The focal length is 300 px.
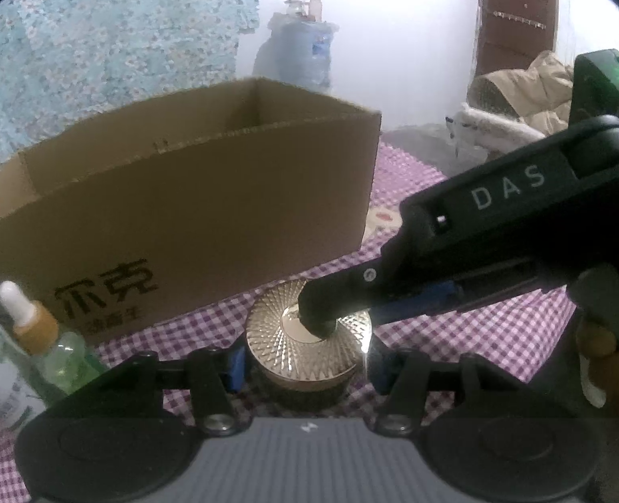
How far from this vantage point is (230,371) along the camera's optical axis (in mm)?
100

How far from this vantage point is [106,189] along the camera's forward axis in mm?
122

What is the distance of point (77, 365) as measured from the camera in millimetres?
108

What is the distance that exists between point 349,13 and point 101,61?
1.358m

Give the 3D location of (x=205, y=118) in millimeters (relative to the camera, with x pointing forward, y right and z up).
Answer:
(312, -121, 157)

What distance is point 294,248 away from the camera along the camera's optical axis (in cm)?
21.0

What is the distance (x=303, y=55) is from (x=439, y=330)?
1437 millimetres

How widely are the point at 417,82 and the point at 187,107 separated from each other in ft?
7.272

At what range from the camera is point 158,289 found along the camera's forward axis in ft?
0.556

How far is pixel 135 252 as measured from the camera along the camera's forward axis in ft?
0.486

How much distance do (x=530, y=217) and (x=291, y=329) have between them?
10.0cm

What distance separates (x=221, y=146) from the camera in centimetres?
14.2

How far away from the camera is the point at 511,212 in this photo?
65mm

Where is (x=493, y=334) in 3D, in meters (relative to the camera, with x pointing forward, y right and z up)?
(0.175, 0.128, -0.056)

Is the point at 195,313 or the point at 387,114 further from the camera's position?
the point at 387,114

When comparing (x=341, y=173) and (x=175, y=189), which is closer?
(x=175, y=189)

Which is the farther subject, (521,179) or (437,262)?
(437,262)

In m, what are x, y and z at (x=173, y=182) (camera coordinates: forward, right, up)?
(0.139, -0.069, 0.036)

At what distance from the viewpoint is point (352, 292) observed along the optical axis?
0.113m

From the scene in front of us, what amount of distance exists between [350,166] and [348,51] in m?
1.775

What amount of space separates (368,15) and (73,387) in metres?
2.084

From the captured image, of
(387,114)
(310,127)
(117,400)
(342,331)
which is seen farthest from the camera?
(387,114)

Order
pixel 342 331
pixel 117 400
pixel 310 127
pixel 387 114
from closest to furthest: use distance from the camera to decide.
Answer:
pixel 117 400 → pixel 342 331 → pixel 310 127 → pixel 387 114
